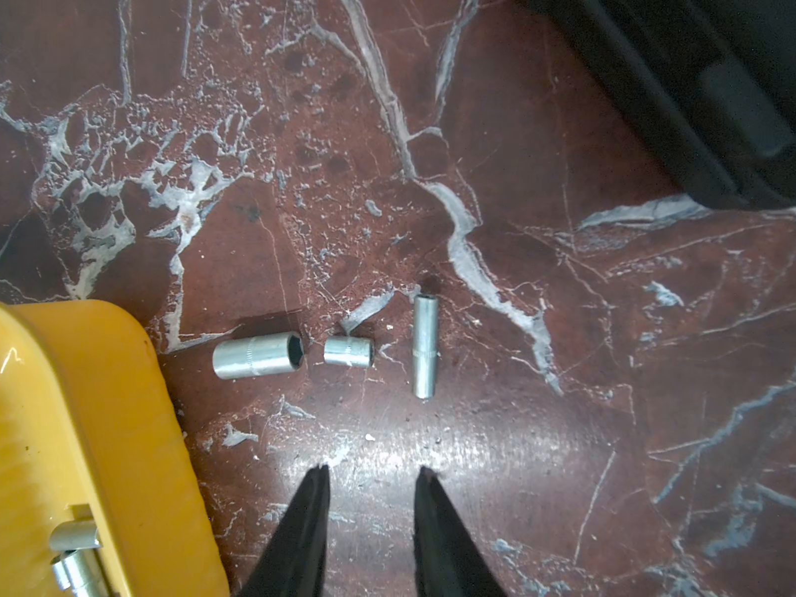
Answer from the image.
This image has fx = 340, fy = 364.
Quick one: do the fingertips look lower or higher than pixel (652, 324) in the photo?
Lower.
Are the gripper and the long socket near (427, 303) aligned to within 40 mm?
Yes.
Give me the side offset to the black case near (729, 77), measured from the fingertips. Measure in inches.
Right by 3.7 in.
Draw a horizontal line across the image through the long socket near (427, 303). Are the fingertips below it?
Yes.
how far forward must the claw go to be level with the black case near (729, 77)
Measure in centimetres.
~4.1 cm.
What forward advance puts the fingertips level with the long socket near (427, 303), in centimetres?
~7.9 cm.
